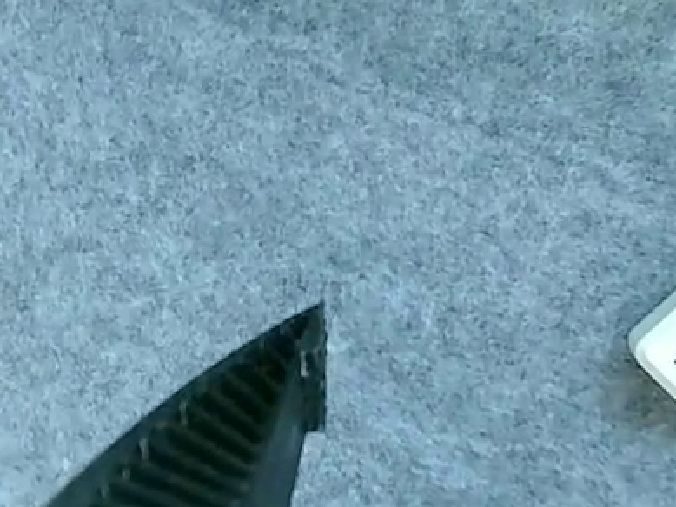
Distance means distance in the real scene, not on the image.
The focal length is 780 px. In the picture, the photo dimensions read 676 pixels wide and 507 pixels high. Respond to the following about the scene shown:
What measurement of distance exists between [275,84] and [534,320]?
9.4 cm

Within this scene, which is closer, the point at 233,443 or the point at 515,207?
the point at 233,443

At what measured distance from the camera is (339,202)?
0.21m

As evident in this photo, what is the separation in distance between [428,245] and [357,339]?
3.2 cm

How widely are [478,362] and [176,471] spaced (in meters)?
0.12

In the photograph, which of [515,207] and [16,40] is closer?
[515,207]

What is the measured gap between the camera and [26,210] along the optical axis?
24.0 centimetres

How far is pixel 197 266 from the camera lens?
22.4cm

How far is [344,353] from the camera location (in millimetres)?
212

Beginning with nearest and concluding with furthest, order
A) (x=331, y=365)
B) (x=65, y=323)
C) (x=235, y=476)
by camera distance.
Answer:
(x=235, y=476) → (x=331, y=365) → (x=65, y=323)

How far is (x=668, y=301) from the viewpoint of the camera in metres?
0.18

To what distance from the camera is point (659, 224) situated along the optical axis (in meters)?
0.19

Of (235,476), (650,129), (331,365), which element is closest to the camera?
(235,476)

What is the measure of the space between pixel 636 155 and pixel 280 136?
0.09 metres

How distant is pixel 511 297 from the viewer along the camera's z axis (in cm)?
19.8

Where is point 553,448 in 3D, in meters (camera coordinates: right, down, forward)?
(0.054, 0.049, 0.196)

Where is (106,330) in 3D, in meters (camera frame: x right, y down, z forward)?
(-0.067, 0.022, 0.233)

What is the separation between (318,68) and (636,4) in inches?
3.25

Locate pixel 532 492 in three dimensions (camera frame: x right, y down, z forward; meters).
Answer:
(0.049, 0.060, 0.198)

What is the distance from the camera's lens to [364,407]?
0.691 ft

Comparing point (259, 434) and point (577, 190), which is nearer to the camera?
point (259, 434)

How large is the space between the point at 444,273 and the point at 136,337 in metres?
0.09

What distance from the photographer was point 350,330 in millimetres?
211
